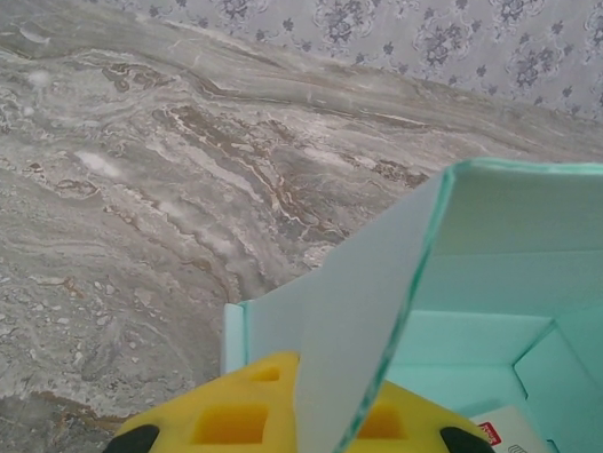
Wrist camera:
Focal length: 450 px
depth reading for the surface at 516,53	51.0 cm
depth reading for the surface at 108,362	18.3 cm
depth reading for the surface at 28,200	23.3 cm
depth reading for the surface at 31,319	18.7 cm
